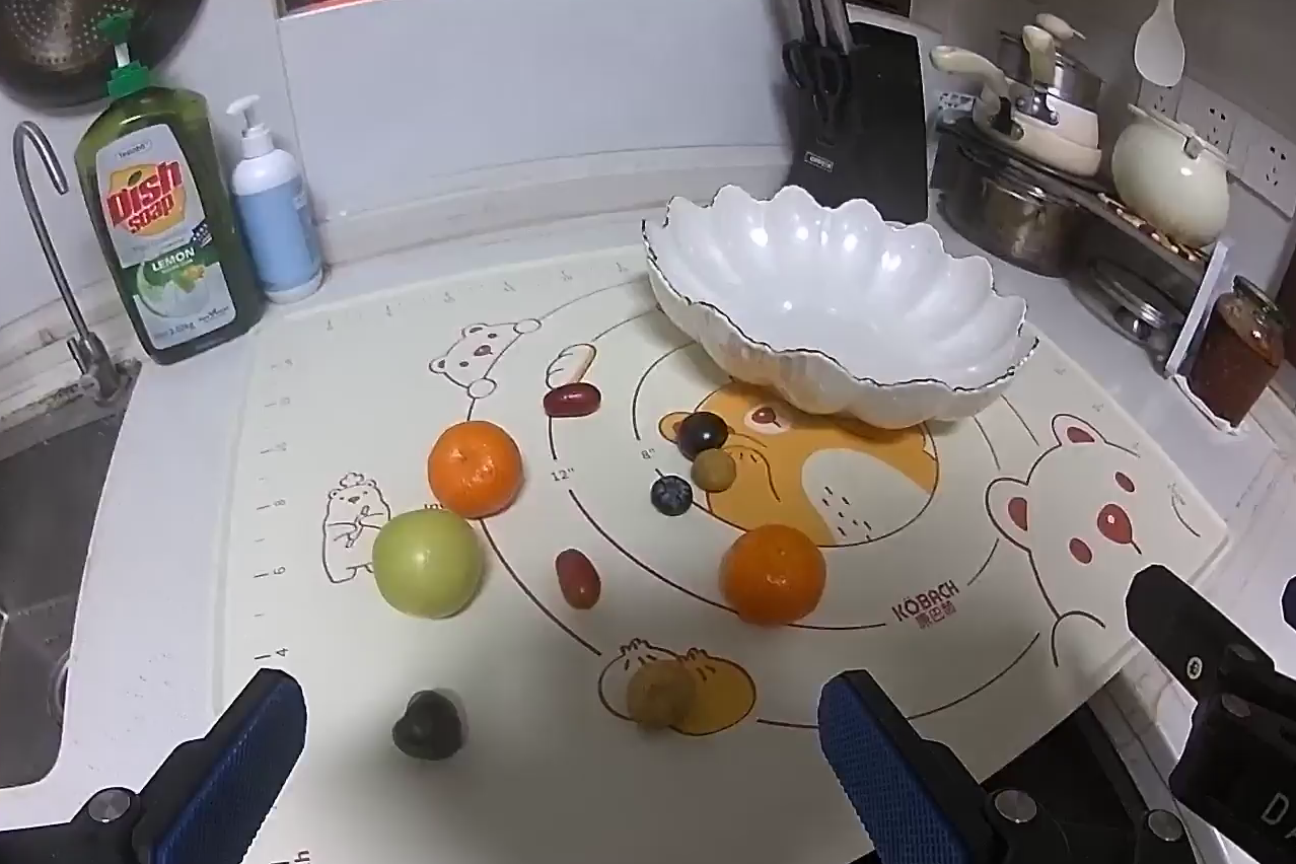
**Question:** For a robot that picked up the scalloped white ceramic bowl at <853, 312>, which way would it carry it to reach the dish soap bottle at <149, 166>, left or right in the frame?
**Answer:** left

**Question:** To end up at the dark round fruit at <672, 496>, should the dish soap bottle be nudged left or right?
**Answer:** right

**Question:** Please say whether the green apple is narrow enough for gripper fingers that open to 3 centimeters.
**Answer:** no

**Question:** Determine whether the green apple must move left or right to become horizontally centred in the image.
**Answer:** right

